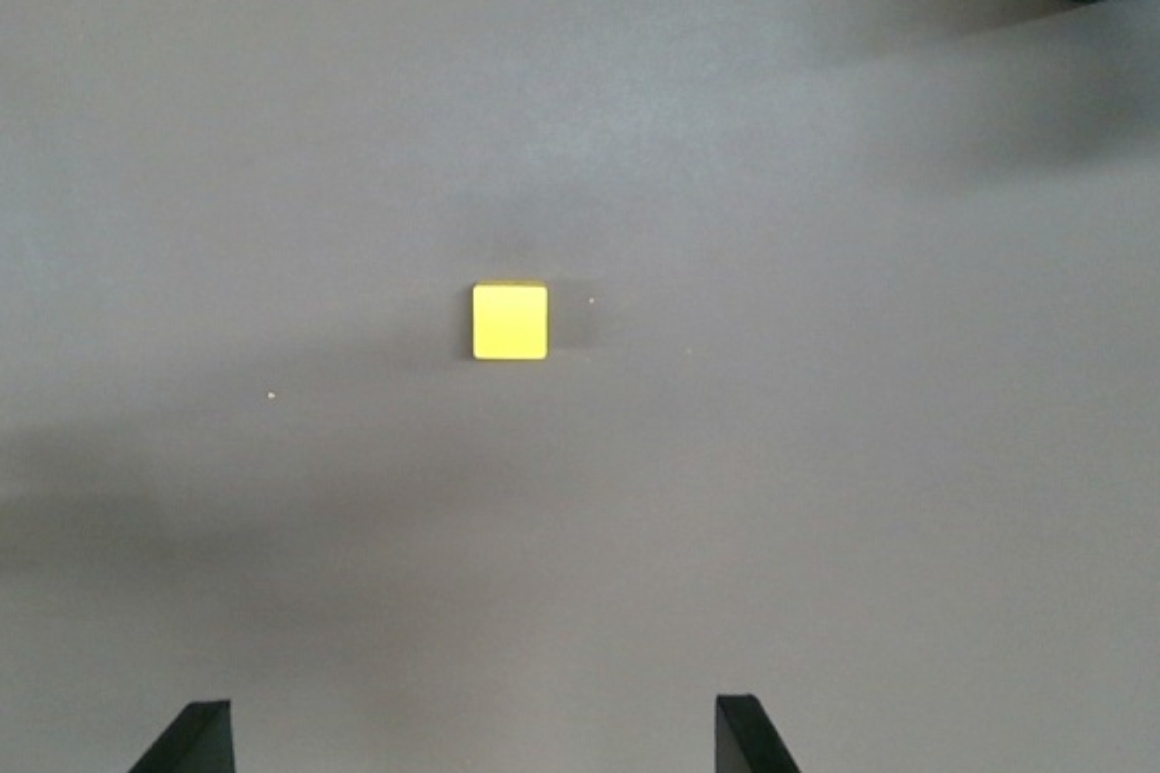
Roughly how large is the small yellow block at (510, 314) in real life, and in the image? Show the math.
Real size: about 5.1 cm
Edge pixels: (510, 281), (510, 357)
Apparent size = 357 - 281 = 76 px
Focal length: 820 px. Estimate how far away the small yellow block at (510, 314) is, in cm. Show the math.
Depth = focal length * real size / apparent size = 820 * 5.1 / 76 = 55.0 cm
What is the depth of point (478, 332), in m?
0.552
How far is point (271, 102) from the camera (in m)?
0.560
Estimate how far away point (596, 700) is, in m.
0.674
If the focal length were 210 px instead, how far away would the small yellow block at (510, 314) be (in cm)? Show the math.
Depth = focal length * real size / apparent size = 210 * 5.1 / 76 = 14.1 cm
